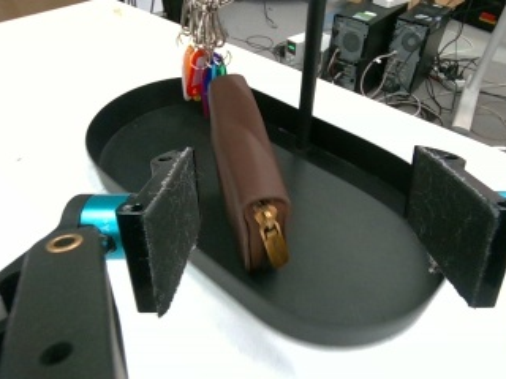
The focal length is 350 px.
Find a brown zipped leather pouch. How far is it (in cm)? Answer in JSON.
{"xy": [247, 172], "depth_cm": 17.2}
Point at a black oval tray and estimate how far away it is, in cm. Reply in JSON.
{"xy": [337, 261], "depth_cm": 22.5}
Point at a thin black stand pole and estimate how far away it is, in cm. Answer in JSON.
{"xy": [310, 63], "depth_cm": 24.5}
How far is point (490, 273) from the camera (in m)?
0.078
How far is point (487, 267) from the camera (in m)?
0.077
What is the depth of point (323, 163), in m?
0.291
